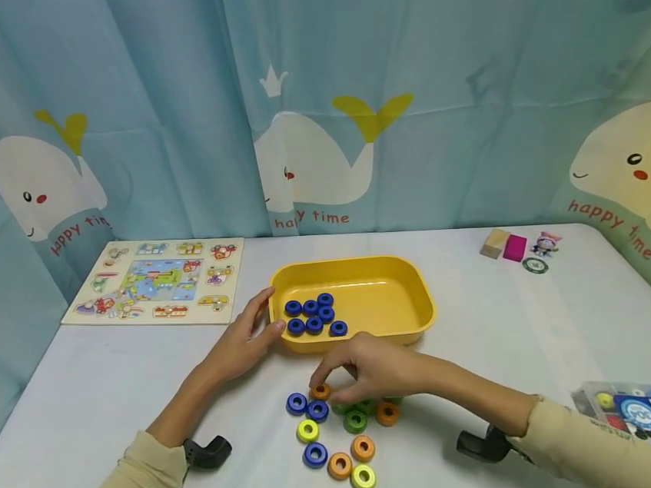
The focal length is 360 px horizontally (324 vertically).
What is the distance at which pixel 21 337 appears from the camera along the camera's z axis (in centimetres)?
48.3

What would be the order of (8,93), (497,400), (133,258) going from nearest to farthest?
(497,400) → (8,93) → (133,258)

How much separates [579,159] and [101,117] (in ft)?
2.72

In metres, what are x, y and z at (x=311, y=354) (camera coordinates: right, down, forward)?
(-0.023, 0.187, 0.562)

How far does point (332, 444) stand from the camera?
472mm

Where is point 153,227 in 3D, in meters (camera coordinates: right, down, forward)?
(-0.360, -0.038, 0.728)

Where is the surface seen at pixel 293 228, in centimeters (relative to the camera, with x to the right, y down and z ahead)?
(-6.7, -3.7, 75.4)

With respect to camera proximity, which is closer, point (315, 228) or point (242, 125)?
point (242, 125)

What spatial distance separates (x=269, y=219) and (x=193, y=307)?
0.23 meters

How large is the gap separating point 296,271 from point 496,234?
388 millimetres

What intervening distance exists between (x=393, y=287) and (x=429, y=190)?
231 mm

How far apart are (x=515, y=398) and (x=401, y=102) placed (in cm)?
44.9

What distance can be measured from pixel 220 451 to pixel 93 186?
556mm

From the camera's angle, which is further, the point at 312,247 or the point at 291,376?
the point at 312,247

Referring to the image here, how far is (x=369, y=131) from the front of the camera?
0.59 meters

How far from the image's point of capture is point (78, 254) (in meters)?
0.75

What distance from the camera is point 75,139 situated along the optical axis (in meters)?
0.57

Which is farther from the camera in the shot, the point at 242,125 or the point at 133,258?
the point at 133,258

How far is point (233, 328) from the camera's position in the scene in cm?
51.0

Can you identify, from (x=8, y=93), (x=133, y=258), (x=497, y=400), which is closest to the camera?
(x=497, y=400)

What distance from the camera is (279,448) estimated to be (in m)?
0.46

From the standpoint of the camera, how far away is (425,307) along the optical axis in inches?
23.74

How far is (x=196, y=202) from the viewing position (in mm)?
688
